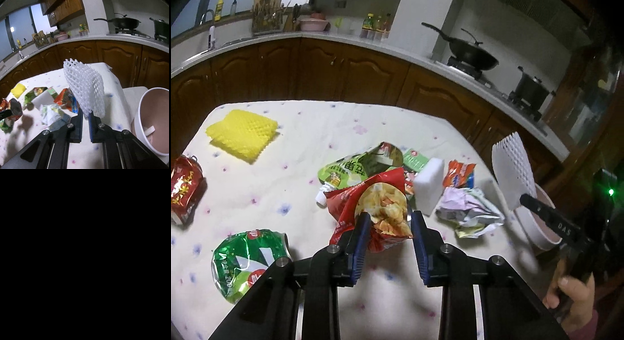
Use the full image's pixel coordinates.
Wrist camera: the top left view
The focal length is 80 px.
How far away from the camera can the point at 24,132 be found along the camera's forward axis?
6.29 inches

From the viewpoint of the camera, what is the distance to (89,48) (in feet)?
2.741

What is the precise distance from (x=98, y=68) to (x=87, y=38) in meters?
0.579

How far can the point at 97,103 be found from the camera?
4.51 inches

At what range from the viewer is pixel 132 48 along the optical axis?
50.0 centimetres

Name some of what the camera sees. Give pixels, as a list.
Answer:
- white foam mesh sleeve (85, 86)
- pink-lined white bin (160, 117)

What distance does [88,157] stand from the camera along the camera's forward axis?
4.07 inches

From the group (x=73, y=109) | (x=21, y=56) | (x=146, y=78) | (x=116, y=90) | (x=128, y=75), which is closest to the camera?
(x=73, y=109)

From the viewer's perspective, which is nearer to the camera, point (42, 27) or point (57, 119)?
point (57, 119)

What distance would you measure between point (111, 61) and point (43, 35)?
1.515 meters

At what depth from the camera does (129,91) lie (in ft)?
1.570

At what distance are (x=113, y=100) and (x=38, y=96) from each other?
0.207 metres

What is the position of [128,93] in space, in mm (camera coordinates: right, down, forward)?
(287, 58, 468)

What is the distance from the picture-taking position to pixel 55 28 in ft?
5.432

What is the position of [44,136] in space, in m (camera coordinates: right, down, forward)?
(-0.035, 0.045, 0.054)

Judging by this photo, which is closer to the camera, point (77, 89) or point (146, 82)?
point (77, 89)

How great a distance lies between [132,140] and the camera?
0.157 ft

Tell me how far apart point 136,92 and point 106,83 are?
1.151ft
